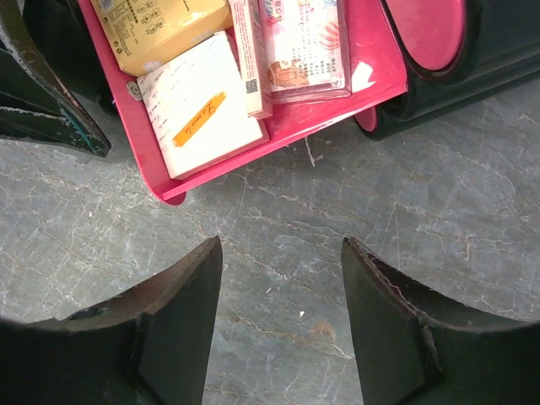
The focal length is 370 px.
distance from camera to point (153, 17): 0.239 m
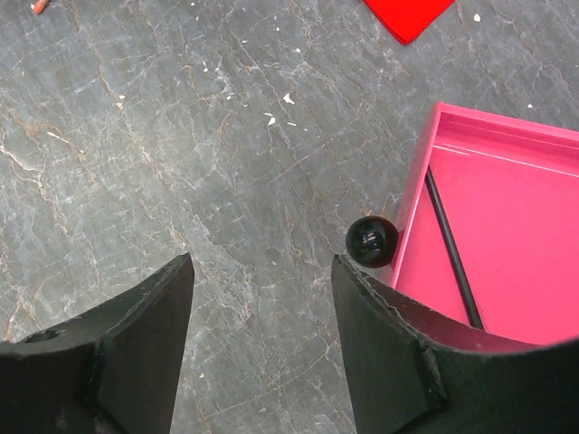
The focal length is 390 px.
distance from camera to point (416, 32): 0.367 m
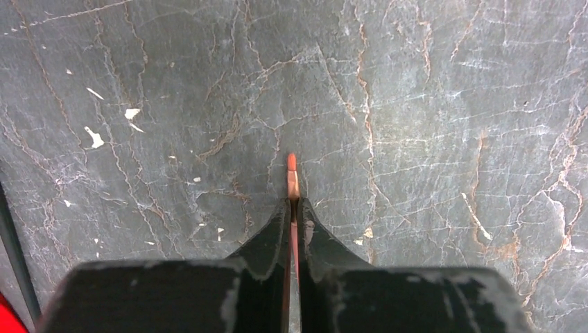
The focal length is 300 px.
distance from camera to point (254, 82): 0.127 m
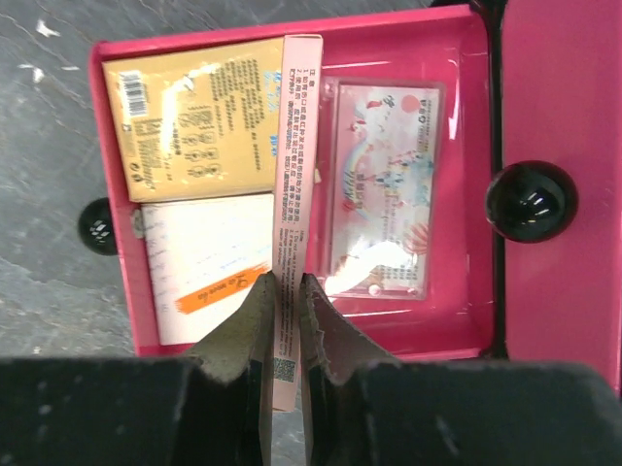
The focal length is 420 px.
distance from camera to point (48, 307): 0.240 m
